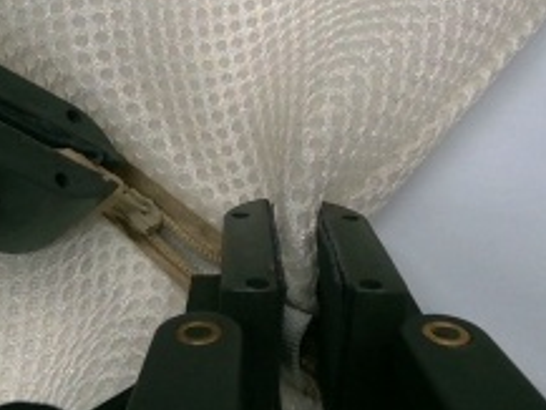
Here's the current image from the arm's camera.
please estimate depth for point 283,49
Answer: 4.3 inches
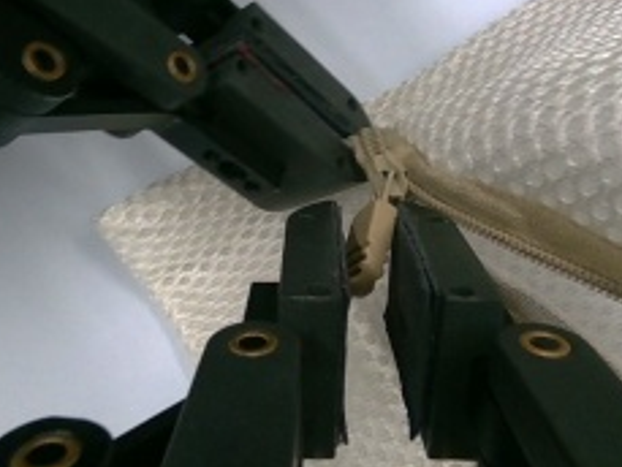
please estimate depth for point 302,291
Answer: 2.9 inches
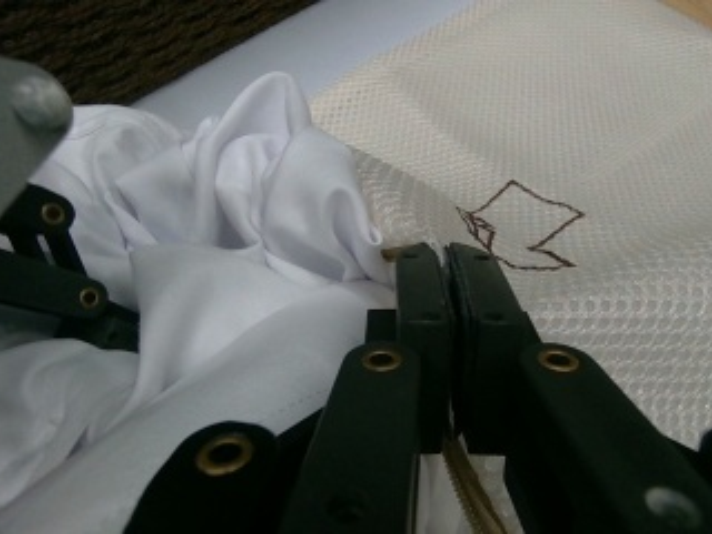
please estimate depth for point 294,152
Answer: 5.4 inches
